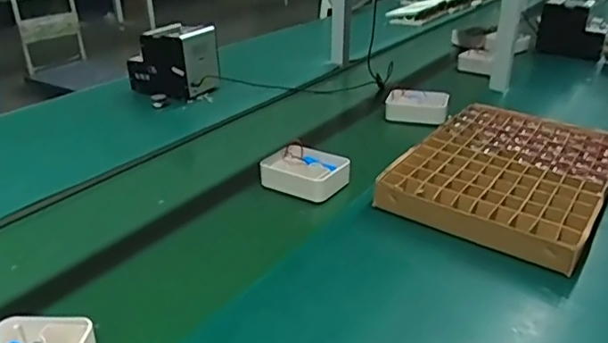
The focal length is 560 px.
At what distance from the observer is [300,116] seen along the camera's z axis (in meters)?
1.354

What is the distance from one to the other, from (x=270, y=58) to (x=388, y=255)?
107.7 centimetres

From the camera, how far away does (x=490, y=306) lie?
653mm

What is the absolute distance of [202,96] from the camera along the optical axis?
4.175ft

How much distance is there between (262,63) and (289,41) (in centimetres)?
11.2

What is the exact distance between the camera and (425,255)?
74.9 centimetres

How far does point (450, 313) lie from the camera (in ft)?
2.126

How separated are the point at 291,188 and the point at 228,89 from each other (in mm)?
481

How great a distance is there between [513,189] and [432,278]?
20.3cm

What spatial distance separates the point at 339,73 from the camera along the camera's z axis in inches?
57.56

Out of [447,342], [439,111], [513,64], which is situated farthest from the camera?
[513,64]

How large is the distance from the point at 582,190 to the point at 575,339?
27.3 cm

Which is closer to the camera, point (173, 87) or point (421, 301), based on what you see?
point (421, 301)

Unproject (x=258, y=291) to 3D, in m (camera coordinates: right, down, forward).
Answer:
(-0.058, 0.155, 0.721)

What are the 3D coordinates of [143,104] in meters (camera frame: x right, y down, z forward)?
(-0.359, -0.151, 1.247)

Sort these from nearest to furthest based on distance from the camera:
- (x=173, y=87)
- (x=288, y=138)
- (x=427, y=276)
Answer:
(x=427, y=276) < (x=173, y=87) < (x=288, y=138)

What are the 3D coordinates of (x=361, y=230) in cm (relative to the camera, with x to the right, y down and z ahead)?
(8.3, 8.5, 80.1)

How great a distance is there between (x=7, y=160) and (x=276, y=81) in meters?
0.828

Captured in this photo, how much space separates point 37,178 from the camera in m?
0.979

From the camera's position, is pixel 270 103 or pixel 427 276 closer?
pixel 427 276

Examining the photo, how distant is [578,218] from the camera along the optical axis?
74.3 cm

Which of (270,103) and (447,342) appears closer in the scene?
(447,342)

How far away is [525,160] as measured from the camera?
895 millimetres
